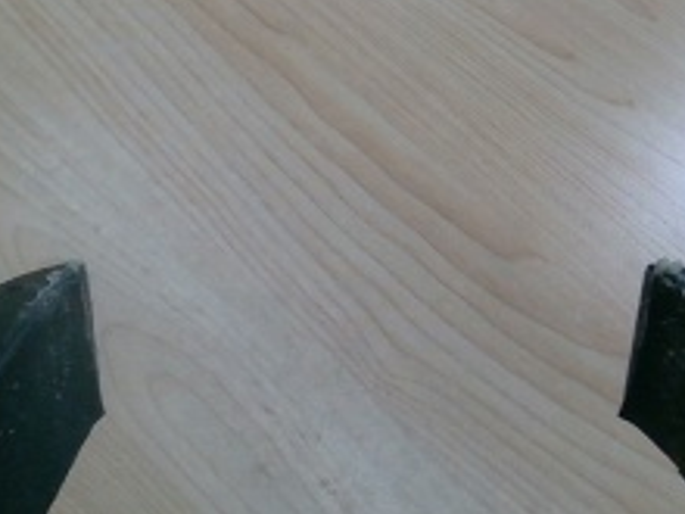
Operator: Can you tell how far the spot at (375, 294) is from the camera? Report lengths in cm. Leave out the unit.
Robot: 23.6
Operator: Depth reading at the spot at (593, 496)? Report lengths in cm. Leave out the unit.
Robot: 21.1
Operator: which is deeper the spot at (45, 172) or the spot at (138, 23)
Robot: spot at (138, 23)
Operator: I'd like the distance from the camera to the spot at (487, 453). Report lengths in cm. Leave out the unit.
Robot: 21.4
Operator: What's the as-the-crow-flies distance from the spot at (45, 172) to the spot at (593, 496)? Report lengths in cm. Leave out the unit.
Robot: 21.5
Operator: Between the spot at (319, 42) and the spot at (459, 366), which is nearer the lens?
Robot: spot at (459, 366)
